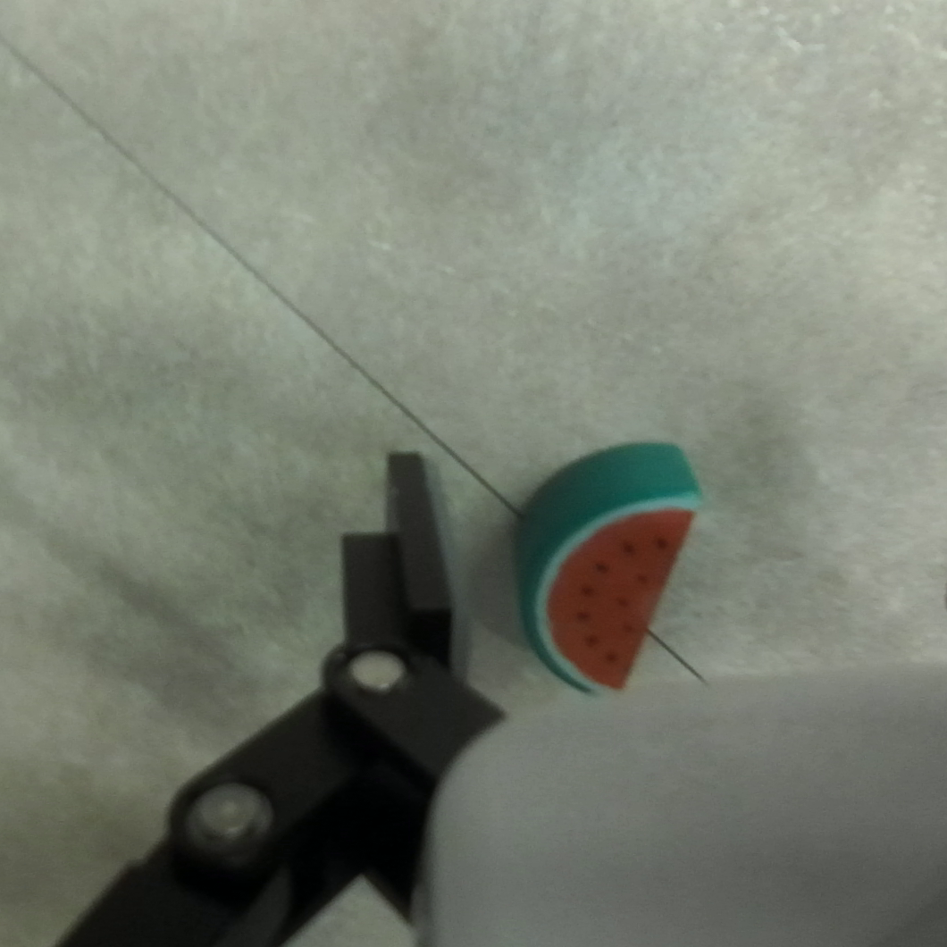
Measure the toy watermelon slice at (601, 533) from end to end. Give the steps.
Physical size ≈ 4.8 cm
Endpoints: (549, 666), (637, 444)
Size in the image = √((637 - 549)² + (666 - 444)²) = 239 px
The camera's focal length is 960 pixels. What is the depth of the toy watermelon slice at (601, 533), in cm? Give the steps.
Depth = focal length · physical size / size in the image = 960 · 4.8 / 239 = 19.3 cm
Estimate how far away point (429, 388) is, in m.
0.19
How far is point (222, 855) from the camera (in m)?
0.09
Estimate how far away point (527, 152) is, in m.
0.17
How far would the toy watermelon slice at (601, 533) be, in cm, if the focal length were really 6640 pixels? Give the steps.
Depth = focal length · physical size / size in the image = 6640 · 4.8 / 239 = 133.4 cm
